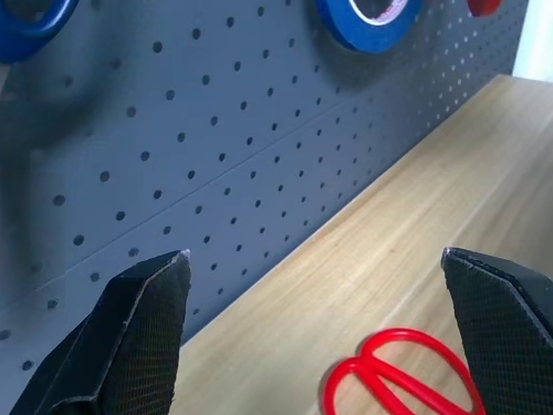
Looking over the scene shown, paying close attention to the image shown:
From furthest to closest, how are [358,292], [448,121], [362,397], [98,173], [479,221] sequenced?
[448,121] > [479,221] > [358,292] > [362,397] > [98,173]

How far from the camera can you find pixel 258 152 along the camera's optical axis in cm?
30.1

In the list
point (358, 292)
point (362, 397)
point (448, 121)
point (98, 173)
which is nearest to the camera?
point (98, 173)

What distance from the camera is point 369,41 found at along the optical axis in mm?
310

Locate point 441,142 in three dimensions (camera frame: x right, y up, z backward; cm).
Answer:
(17.9, 7.1, -47.6)

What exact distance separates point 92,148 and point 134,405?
0.555 feet

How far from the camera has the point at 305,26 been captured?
287 mm

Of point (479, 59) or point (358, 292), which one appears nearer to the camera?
point (358, 292)

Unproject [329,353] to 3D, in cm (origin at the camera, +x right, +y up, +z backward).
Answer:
(3.4, -9.5, -27.8)

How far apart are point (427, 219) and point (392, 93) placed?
0.124 meters

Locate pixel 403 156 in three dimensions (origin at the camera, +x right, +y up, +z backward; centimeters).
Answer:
(13.3, 5.4, -46.3)

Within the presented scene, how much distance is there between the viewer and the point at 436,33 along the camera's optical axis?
44.0cm

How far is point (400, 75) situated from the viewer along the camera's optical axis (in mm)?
412

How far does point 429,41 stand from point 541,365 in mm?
428

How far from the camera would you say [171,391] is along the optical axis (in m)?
0.086

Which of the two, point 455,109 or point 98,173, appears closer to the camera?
point 98,173

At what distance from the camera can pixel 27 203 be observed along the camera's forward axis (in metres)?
0.196

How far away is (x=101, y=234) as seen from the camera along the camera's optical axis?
231 millimetres

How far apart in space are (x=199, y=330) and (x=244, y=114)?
0.506 ft

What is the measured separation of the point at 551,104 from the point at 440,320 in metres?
0.377

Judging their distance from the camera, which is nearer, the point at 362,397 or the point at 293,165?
the point at 362,397

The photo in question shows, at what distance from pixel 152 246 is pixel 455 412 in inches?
7.75

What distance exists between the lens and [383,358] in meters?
0.271
